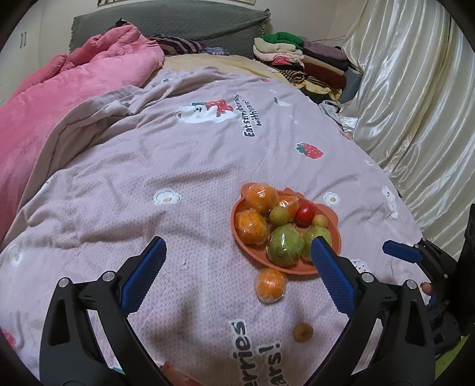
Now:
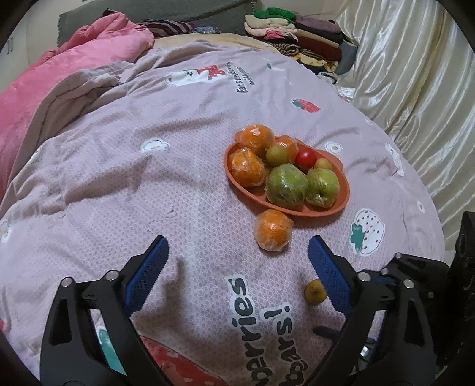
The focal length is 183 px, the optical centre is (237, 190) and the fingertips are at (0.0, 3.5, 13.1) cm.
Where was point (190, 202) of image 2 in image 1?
[200, 257]
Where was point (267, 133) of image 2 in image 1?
[271, 195]
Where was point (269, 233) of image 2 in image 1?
[267, 290]
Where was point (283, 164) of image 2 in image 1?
[283, 225]
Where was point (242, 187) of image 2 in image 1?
[246, 247]
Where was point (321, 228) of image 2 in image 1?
[312, 280]
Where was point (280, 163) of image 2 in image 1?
[281, 224]
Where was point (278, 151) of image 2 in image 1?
[280, 213]
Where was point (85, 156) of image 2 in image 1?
[99, 201]
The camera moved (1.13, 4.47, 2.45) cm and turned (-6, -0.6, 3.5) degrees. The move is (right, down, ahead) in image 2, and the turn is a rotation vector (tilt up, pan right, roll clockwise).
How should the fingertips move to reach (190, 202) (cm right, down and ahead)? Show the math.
Same point in image 1: (200, 257)
Lens distortion: too large to triangulate
Estimated depth ≈ 17.5 cm
Right of the camera ≈ -4.5 cm
Down from the camera ≈ 1.3 cm
From the fingertips = (right, down, depth) − fingertips = (-4.5, 1.3, 17.5) − (0.0, 3.5, 13.1) = (-4.5, -2.2, 4.4) cm
Between the fingers? no
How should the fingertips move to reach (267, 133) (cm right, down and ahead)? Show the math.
Same point in image 1: (271, 195)
Lens distortion: small
With the camera's turn undone = (271, 195) rotated by (6, 0.6, -3.5) degrees = (273, 174)
Shift in y = 174 − 133 = 41 px
Pixels from centre = 174 − 190 = -16 px
Depth = (focal length × move down − pixels from centre × move ahead) / shift = (183 × 4.47 − (-16) × 2.45) / 41 = (818.01 − (-39.2)) / 41 = 857.21 / 41 = 20.9 cm
Right of the camera ≈ 3.6 cm
Down from the camera ≈ -6.7 cm
From the fingertips = (right, down, depth) − fingertips = (3.6, -6.7, 20.9) − (0.0, 3.5, 13.1) = (3.6, -10.2, 7.8) cm
Between the fingers? no
